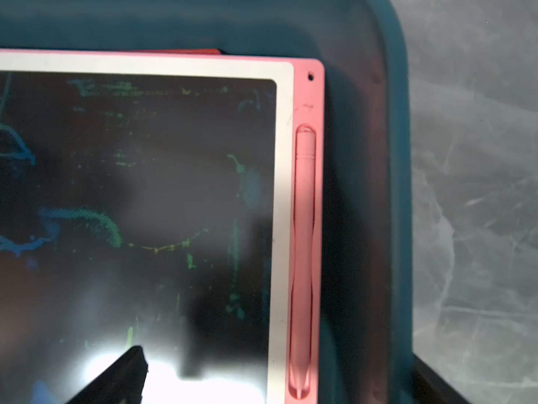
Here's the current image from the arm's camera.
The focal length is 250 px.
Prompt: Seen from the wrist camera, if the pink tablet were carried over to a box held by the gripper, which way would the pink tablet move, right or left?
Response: right

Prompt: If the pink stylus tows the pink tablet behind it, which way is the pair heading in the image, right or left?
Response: right

